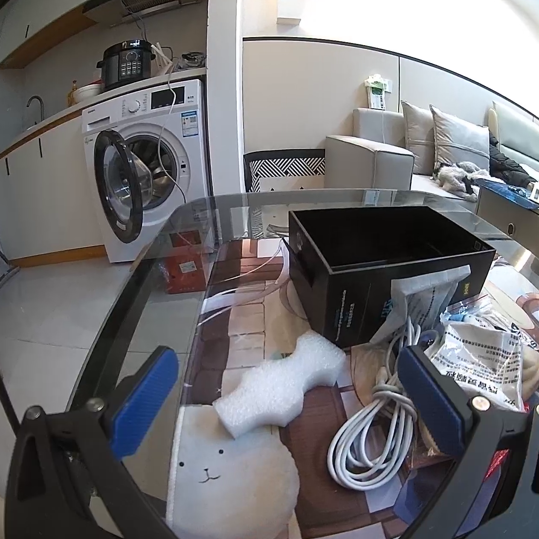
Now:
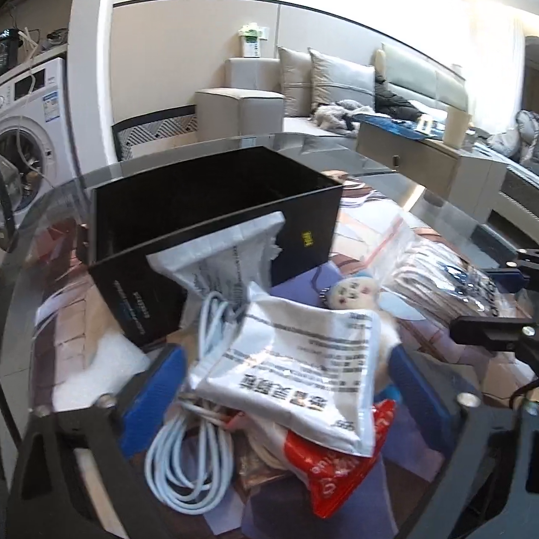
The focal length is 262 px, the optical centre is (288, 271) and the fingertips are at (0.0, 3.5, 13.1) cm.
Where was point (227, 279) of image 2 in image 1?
[420, 309]
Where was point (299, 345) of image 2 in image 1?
[479, 354]
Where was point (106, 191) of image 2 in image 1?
[309, 214]
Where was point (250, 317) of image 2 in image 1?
[448, 334]
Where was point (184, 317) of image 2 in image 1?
[377, 334]
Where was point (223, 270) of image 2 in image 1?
[422, 302]
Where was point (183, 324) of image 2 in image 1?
[373, 339]
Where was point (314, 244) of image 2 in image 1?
[468, 294]
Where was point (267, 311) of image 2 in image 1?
[458, 331]
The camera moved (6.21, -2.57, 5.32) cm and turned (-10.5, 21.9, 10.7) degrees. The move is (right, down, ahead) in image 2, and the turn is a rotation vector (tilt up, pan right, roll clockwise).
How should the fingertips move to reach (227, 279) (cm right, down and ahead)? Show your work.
In image 1: (420, 309)
Lens distortion: too large to triangulate
Depth: about 14.3 cm
Right of the camera = (x - centre x) * depth / focal length = (227 - 288) * 14.3 / 262 = -3.3 cm
Down from the camera = (y - centre y) * depth / focal length = (279 - 271) * 14.3 / 262 = 0.4 cm
Offset = (right, down, depth) - fingertips = (-3.3, 0.4, 14.3) - (0.0, 3.5, 13.1) = (-3.3, -3.1, 1.2) cm
Is that point where the fingertips would close? no
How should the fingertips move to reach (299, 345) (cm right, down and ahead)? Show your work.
In image 1: (479, 354)
Lens distortion: too large to triangulate
Depth: about 11.0 cm
Right of the camera = (x - centre x) * depth / focal length = (299 - 288) * 11.0 / 262 = 0.5 cm
Down from the camera = (y - centre y) * depth / focal length = (345 - 271) * 11.0 / 262 = 3.1 cm
Offset = (right, down, depth) - fingertips = (0.5, 3.1, 11.0) - (0.0, 3.5, 13.1) = (0.5, -0.4, -2.1) cm
Is that point where the fingertips would close? yes
